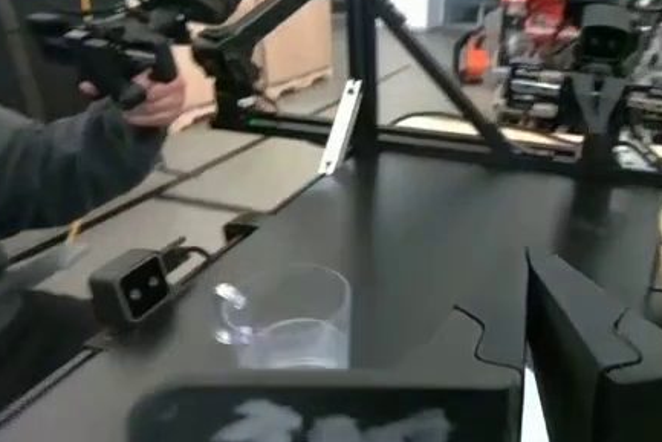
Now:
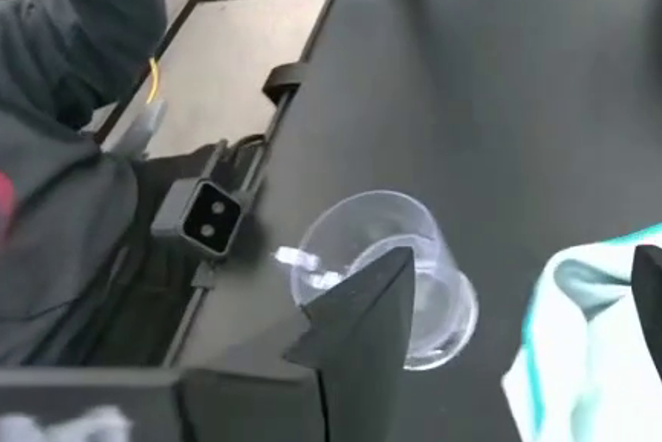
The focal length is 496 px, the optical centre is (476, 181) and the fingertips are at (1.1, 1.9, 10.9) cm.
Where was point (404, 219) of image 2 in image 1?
[325, 301]
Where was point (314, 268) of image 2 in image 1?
[240, 308]
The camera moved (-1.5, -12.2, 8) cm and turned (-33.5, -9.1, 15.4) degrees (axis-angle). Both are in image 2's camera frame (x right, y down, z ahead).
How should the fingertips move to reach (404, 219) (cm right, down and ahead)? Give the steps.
Match in image 1: (325, 301)
Lens distortion: small
With the camera's turn undone = (325, 301) rotated by (33.5, 9.1, -15.4) degrees = (404, 31)
Disparity in y = 31 - 219 = -188 px
Pixels from centre = 31 - 181 = -150 px
Depth = (focal length × move down - pixels from centre × move ahead) / disparity = (496 × (-12.2) - (-150) × 8) / (-188) = (-6051.2 - (-1200)) / (-188) = -4851.2 / (-188) = 25.8 cm
Right of the camera = (x - centre x) × depth / focal length = (404 - 476) × 25.8 / 496 = -3.7 cm
Down from the camera = (y - centre y) × depth / focal length = (219 - 181) × 25.8 / 496 = 2.0 cm
Offset = (right, down, depth) - fingertips = (-3.7, 2.0, 25.8) - (1.1, 1.9, 10.9) = (-4.8, 0.1, 14.9) cm
Would the fingertips close on that exact spot? no
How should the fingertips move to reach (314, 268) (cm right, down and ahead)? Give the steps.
Match in image 1: (240, 308)
Lens distortion: small
With the camera's turn undone = (240, 308) rotated by (33.5, 9.1, -15.4) degrees = (333, 59)
Disparity in y = 59 - 268 = -209 px
Pixels from centre = 59 - 181 = -122 px
Depth = (focal length × move down - pixels from centre × move ahead) / disparity = (496 × (-12.2) - (-122) × 8) / (-209) = (-6051.2 - (-976)) / (-209) = -5075.2 / (-209) = 24.3 cm
Right of the camera = (x - centre x) × depth / focal length = (314 - 476) × 24.3 / 496 = -7.9 cm
Down from the camera = (y - centre y) × depth / focal length = (268 - 181) × 24.3 / 496 = 4.3 cm
Offset = (right, down, depth) - fingertips = (-7.9, 4.3, 24.3) - (1.1, 1.9, 10.9) = (-9.0, 2.4, 13.4) cm
Would the fingertips close on that exact spot? no
